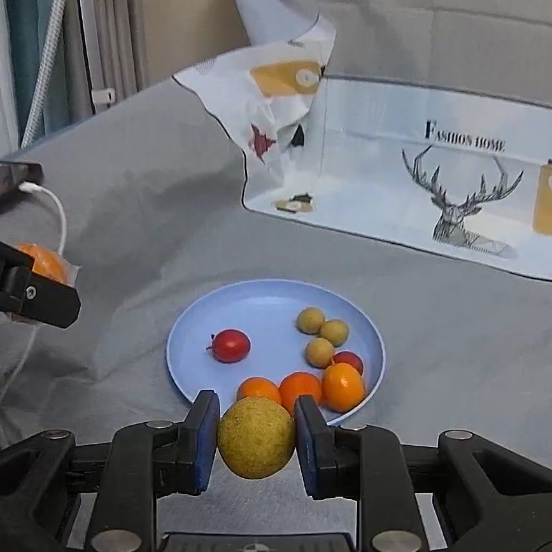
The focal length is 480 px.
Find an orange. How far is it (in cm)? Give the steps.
Pixel: (342, 382)
Opposite edges: (334, 364), (351, 409)
Apparent span = sqrt((351 - 334)**2 + (409 - 364)**2) = 48 px
Real span ~ 4.0 cm
Distance = focal length * real span / apparent span = 480 * 4.0 / 48 = 40.0 cm
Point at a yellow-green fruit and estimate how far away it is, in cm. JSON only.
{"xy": [256, 428], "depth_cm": 12.0}
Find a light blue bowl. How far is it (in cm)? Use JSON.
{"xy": [263, 307], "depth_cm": 49.0}
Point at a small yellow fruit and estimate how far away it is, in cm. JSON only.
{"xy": [310, 319], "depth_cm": 45.9}
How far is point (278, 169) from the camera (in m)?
0.74
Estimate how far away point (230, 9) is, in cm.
89.2
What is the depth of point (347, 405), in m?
0.37
